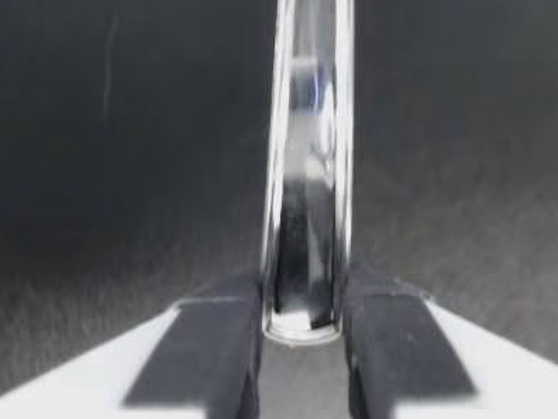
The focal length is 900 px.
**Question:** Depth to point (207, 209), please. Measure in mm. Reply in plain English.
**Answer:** Relative to the camera, point (207, 209) sits at a depth of 266 millimeters.

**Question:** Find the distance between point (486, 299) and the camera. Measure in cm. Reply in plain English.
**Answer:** The z-distance from the camera to point (486, 299) is 28.8 centimeters.

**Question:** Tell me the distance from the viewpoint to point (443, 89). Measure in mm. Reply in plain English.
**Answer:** The distance between the lens and point (443, 89) is 288 millimeters.

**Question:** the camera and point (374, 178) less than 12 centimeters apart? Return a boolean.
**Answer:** false

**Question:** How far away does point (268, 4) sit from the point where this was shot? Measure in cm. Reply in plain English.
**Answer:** Measured from the camera, point (268, 4) is 27.3 centimeters away.

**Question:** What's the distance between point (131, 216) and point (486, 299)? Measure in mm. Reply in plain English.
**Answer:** Point (486, 299) lies at a distance from point (131, 216) of about 116 millimeters.

